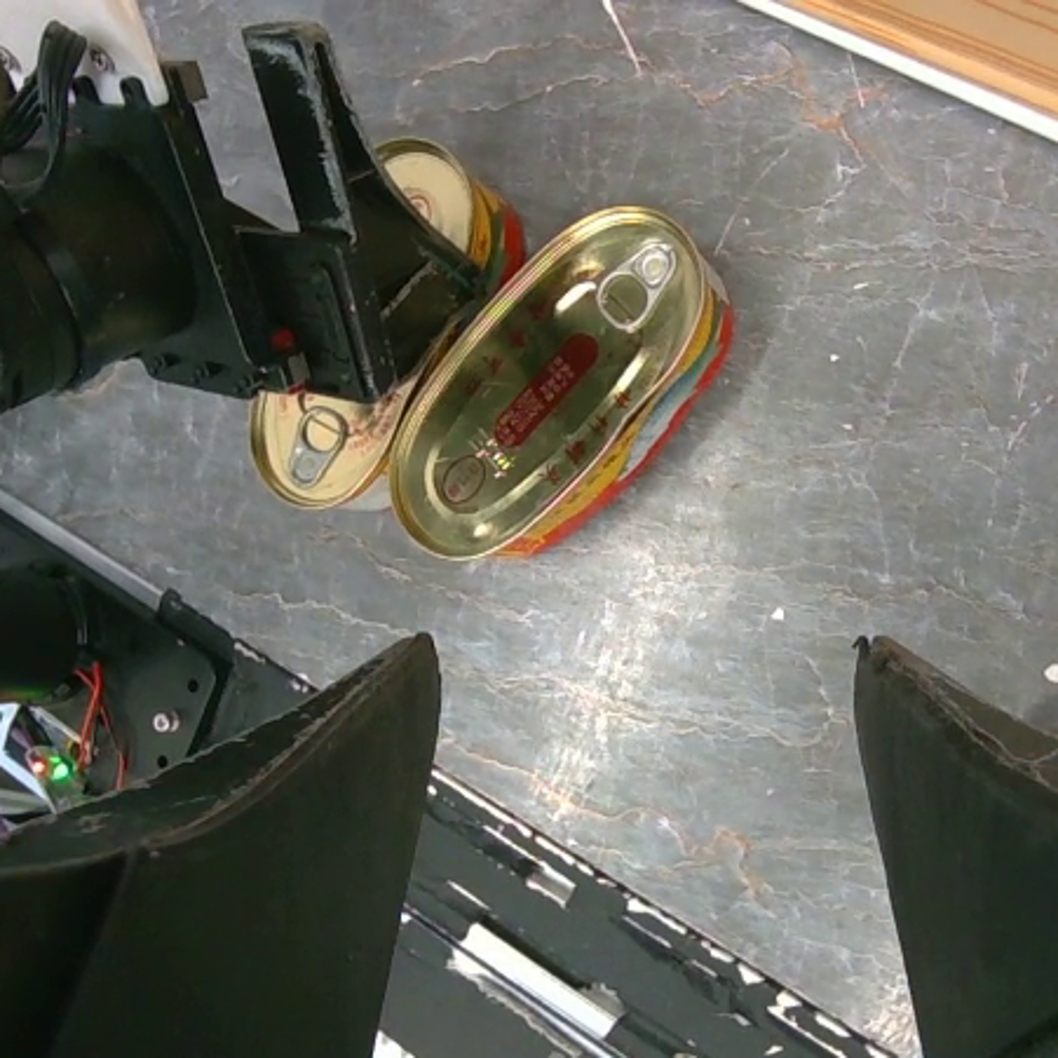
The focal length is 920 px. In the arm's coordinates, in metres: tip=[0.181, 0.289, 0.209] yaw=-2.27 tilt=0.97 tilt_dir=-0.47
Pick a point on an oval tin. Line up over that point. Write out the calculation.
Oval tin: at (585, 338)
Spot straight below the gripper: (817, 636)
Gap right in the image ~ -0.074 m
Gap up in the image ~ 0.105 m
Image right, in the arm's axes = (cos(yaw), sin(yaw)) = (cos(-2.27), sin(-2.27)) = (-0.644, -0.765)
Image up, in the arm's axes = (-sin(yaw), cos(yaw)) = (0.765, -0.644)
Move = gap right * image right + gap up * image up = -0.074 * (-0.644, -0.765) + 0.105 * (0.765, -0.644) = (0.128, -0.011) m
New position = tip + move = (0.181, 0.289) + (0.128, -0.011) = (0.309, 0.278) m
Distance to move = sqrt(0.128**2 + (-0.011)**2) = 0.128 m
Already lined up (within 0.02 m)? 0.128 >= 0.02, so no
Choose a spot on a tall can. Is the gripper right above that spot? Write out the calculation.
Tall can: at (317, 444)
Spot straight below the gripper: (817, 636)
Gap right in the image ~ -0.186 m
Gap up in the image ~ 0.074 m
Image right, in the arm's axes = (cos(yaw), sin(yaw)) = (cos(-2.27), sin(-2.27)) = (-0.644, -0.765)
Image up, in the arm's axes = (-sin(yaw), cos(yaw)) = (0.765, -0.644)
Move = gap right * image right + gap up * image up = -0.186 * (-0.644, -0.765) + 0.074 * (0.765, -0.644) = (0.176, 0.095) m
New position = tip + move = (0.181, 0.289) + (0.176, 0.095) = (0.357, 0.384) m
Distance to move = sqrt(0.176**2 + 0.095**2) = 0.200 m
Lined up (within 0.02 m)? 0.200 >= 0.02, so no
